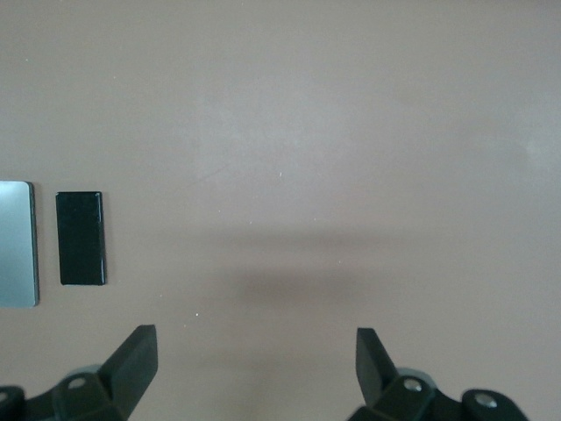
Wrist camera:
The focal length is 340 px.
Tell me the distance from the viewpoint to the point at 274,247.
Approximately 569 mm.
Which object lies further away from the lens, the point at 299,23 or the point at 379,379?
The point at 299,23.
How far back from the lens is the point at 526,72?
Approximately 545 mm.
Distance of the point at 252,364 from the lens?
Approximately 589 mm.
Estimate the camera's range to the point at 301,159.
Approximately 555 mm.
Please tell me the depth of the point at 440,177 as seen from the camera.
Approximately 561 mm.
